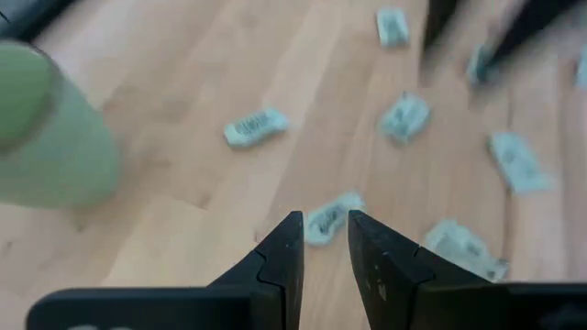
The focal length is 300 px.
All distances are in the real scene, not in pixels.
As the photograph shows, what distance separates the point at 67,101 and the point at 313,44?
0.783ft

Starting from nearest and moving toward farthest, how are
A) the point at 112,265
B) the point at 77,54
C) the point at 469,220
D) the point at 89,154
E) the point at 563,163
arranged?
the point at 89,154 → the point at 112,265 → the point at 469,220 → the point at 563,163 → the point at 77,54

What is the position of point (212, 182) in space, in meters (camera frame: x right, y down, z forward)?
(-0.071, 0.012, 0.251)

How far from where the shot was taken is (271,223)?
0.779 ft

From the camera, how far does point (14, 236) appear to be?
0.745 feet

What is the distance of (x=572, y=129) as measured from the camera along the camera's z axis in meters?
0.29

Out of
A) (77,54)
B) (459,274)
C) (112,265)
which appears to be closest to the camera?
(459,274)

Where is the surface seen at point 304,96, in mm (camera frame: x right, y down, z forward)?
(9, -71, 295)

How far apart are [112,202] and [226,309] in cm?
25.0

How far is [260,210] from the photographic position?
242mm

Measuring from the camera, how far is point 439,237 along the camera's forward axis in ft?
0.77

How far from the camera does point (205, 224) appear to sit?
0.773ft

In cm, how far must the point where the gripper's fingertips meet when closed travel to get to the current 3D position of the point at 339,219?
13.5

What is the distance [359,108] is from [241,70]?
0.416ft

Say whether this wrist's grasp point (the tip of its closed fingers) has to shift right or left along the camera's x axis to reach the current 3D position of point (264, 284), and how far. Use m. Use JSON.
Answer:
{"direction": "left", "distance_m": 0.016}

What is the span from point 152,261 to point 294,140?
15.1 centimetres

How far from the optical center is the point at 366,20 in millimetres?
347

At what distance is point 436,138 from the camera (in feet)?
0.91

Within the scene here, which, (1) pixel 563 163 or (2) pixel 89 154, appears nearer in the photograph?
(2) pixel 89 154

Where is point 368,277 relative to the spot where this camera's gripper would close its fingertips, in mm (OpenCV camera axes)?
(11, 12, -24)

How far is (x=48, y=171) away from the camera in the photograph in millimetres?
172

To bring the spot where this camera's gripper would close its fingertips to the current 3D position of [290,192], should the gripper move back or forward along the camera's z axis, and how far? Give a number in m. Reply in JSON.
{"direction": "forward", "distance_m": 0.140}

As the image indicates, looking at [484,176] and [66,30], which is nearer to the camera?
[484,176]

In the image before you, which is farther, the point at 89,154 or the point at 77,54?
the point at 77,54

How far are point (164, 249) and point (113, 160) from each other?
0.08 m

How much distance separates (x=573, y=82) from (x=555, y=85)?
0.02m

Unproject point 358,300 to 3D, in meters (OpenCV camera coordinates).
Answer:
(0.045, 0.096, 0.214)
